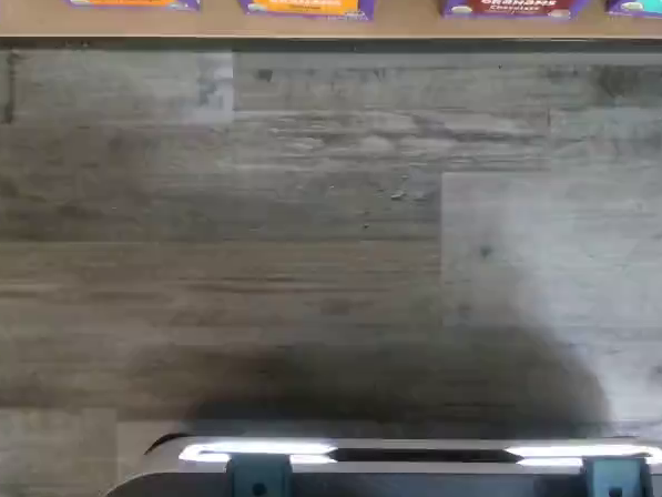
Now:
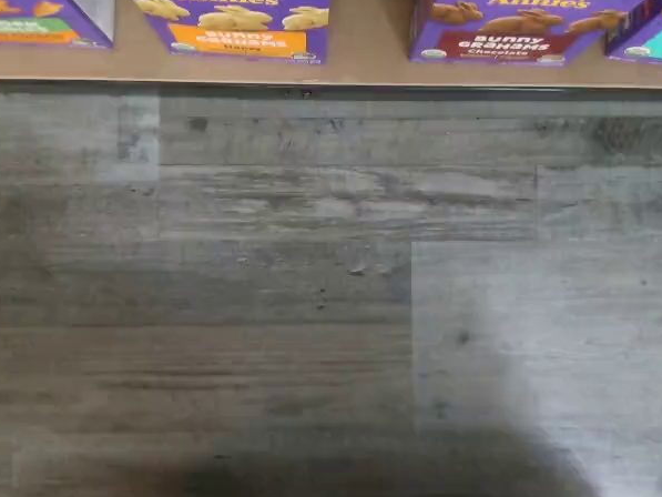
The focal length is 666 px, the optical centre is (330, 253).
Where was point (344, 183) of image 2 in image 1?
[385, 123]
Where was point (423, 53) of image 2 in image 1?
[452, 10]
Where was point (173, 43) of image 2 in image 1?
[250, 4]
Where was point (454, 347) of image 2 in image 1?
[476, 260]
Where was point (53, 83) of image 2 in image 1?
[147, 42]
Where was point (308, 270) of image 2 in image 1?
[356, 195]
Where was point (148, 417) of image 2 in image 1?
[225, 315]
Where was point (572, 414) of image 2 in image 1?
[577, 316]
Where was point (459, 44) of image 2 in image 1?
[482, 1]
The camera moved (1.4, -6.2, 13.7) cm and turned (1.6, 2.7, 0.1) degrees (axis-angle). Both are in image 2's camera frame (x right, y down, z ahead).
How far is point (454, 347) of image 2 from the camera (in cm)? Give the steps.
Same point in image 1: (476, 260)
Lens distortion: small
Corrected for the turn = (476, 260) rotated by (-1.6, -2.7, -0.1) degrees = (444, 278)
Shift in y = 278 - 347 = -69 px
Pixels from centre = 278 - 253 = 25 px
Depth = (focal length · move down - pixels from centre · move ahead) / shift = (666 · (-6.2) - 25 · 13.7) / (-69) = (-4129.2 - 342.5) / (-69) = -4471.7 / (-69) = 64.8 cm
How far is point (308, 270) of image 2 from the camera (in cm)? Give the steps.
Same point in image 1: (356, 195)
Lens distortion: small
Corrected for the turn = (356, 195) rotated by (-1.6, -2.7, -0.1) degrees = (324, 214)
Shift in y = 214 - 270 = -56 px
Pixels from centre = 214 - 253 = -39 px
Depth = (focal length · move down - pixels from centre · move ahead) / shift = (666 · (-6.2) - (-39) · 13.7) / (-56) = (-4129.2 - (-534.3)) / (-56) = -3594.9 / (-56) = 64.2 cm
